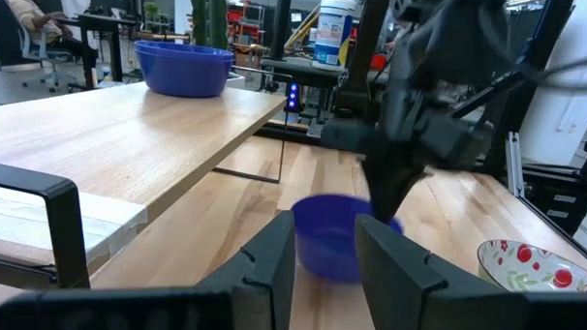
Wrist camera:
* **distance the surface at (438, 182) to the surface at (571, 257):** 9.9 in
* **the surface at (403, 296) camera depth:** 2.7 in
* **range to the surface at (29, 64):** 143.1 in
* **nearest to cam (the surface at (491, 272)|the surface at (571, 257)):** the surface at (491, 272)
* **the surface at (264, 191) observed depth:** 20.0 in
